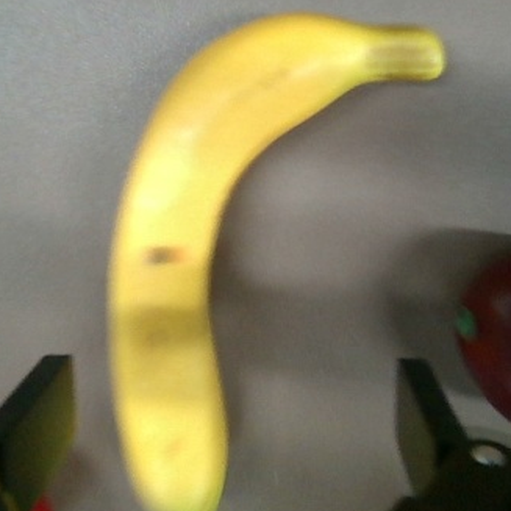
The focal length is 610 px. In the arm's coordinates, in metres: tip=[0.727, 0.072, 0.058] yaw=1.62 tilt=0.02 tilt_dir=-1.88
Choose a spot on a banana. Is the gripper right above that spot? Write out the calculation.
Banana: pixel (182, 299)
Spot straight below the gripper: (248, 318)
Error right in the image ≈ -0.018 m
Error up in the image ≈ 0.018 m
Image right, in the arm's axes = (cos(yaw), sin(yaw)) = (cos(1.62), sin(1.62)) = (-0.049, 0.999)
Image up, in the arm's axes = (-sin(yaw), cos(yaw)) = (-0.999, -0.049)
Move = error right · image right + error up · image up = -0.018 · (-0.049, 0.999) + 0.018 · (-0.999, -0.049) = (-0.017, -0.019) m
Target = tip + move = (0.727, 0.072) + (-0.017, -0.019) = (0.710, 0.053) m
Length of the move = √((-0.017)² + (-0.019)²) = 0.025 m
Lined up (within 0.02 m)? 0.025 ≥ 0.02, so no
